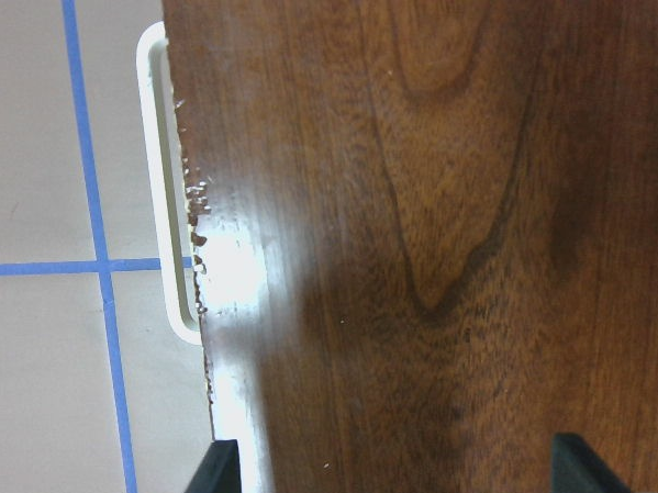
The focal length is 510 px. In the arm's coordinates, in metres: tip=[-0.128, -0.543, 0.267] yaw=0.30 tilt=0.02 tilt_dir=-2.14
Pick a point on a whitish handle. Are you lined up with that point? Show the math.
Whitish handle: pixel (163, 197)
Spot straight below the gripper: (382, 370)
Gap right in the picture: about -0.126 m
Gap up in the picture: about 0.082 m
Picture right, in the arm's axes = (cos(yaw), sin(yaw)) = (cos(0.30), sin(0.30)) = (0.955, 0.296)
Picture up, in the arm's axes = (-sin(yaw), cos(yaw)) = (-0.296, 0.955)
Move = gap right * picture right + gap up * picture up = -0.126 * (0.955, 0.296) + 0.082 * (-0.296, 0.955) = (-0.145, 0.041) m
New position = tip + move = (-0.128, -0.543) + (-0.145, 0.041) = (-0.273, -0.502) m
Length of the move = sqrt((-0.145)^2 + 0.041^2) = 0.151 m
Lined up (within 0.02 m)? 0.151 >= 0.02, so no
